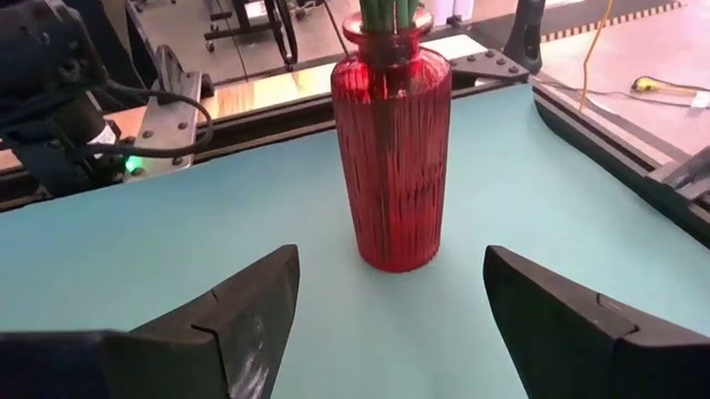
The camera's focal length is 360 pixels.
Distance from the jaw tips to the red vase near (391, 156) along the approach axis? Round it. 6 cm ahead.
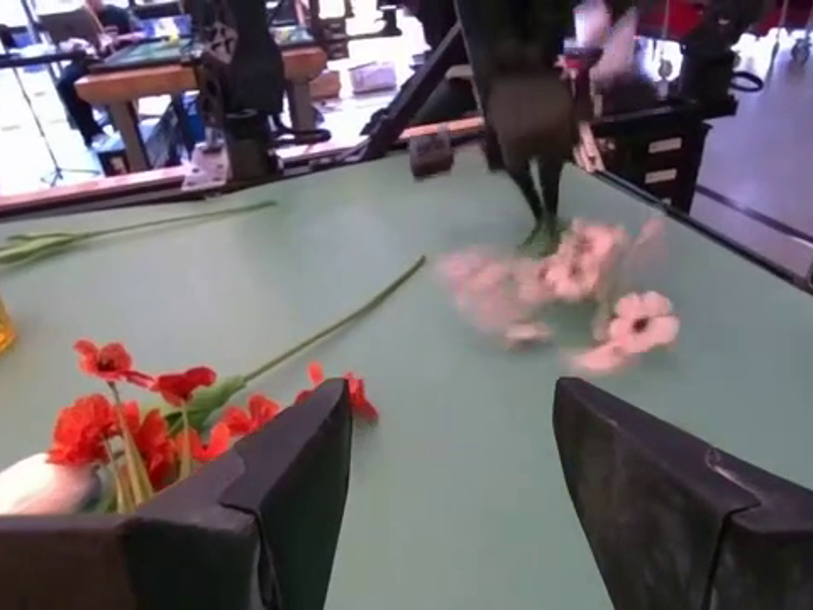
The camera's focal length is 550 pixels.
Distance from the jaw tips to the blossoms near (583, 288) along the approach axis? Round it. 25 cm ahead.
